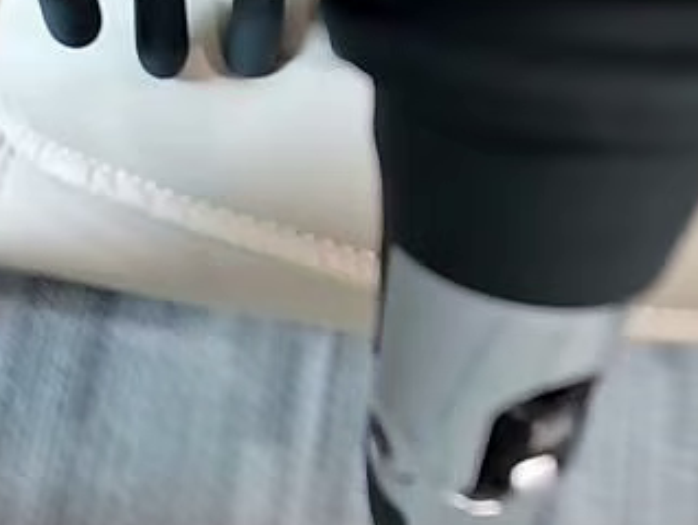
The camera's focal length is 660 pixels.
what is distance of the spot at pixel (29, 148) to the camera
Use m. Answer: 0.162m
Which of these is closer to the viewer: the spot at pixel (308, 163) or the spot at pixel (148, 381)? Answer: the spot at pixel (308, 163)
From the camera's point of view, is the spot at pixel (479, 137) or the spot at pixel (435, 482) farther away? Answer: the spot at pixel (435, 482)
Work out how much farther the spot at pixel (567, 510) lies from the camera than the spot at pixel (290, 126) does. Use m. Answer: 0.566m
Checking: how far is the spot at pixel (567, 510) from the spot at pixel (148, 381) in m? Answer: 0.424m
